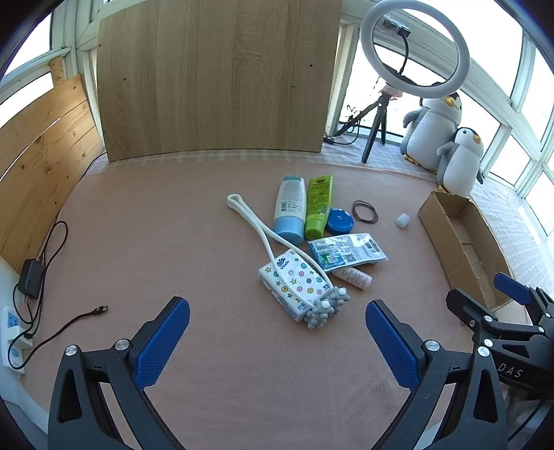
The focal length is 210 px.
Is the blue cap at (289, 227) wider than 80 millimetres across? no
Which 3D move takes the green tube at (322, 185) to the blue cap at (289, 227), stated as camera left/right, up/down and forward/back distances? (in millimetres) left 67 millimetres, down 83 millimetres, back 89 millimetres
